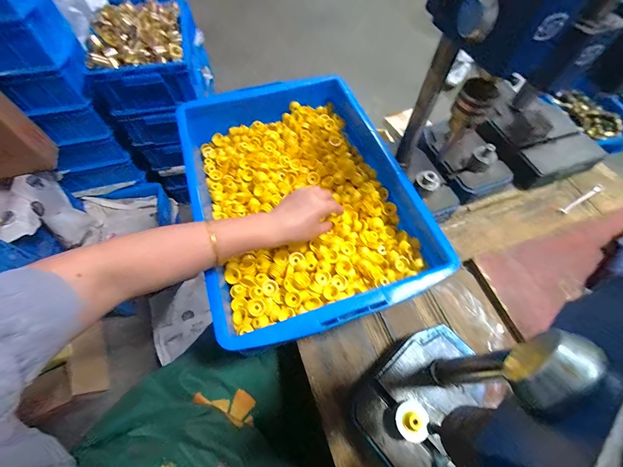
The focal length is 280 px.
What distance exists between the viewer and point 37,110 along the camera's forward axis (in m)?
0.726

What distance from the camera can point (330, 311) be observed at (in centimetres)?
37.2

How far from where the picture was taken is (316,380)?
43.2cm

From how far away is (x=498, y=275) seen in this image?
19.42 inches

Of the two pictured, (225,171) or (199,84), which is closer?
(225,171)

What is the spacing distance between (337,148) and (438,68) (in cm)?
22.8

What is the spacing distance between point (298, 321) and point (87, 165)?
94.6 centimetres

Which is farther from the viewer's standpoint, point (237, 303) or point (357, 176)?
point (357, 176)

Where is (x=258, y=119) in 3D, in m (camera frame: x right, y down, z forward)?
(-0.119, -0.258, 0.633)

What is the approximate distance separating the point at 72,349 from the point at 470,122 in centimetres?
111.7

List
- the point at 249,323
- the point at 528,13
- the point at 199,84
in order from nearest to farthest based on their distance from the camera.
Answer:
1. the point at 528,13
2. the point at 249,323
3. the point at 199,84

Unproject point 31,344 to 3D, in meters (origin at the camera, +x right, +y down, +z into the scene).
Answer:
(-0.211, 0.083, 0.212)

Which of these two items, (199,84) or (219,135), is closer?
(219,135)

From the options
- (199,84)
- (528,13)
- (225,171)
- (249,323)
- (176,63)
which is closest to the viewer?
(528,13)

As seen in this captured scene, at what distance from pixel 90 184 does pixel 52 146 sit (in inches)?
7.84

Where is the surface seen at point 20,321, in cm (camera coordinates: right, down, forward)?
(-21.4, 6.5, 20.7)

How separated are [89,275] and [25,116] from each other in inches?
27.52

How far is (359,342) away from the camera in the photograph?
18.24 inches

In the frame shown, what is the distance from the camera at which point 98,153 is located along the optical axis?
88.7 cm

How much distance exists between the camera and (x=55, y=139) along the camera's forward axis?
30.82 inches

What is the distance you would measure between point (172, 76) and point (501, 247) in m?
0.901

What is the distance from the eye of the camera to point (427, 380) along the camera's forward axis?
398 millimetres

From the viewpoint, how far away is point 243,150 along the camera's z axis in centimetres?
57.9
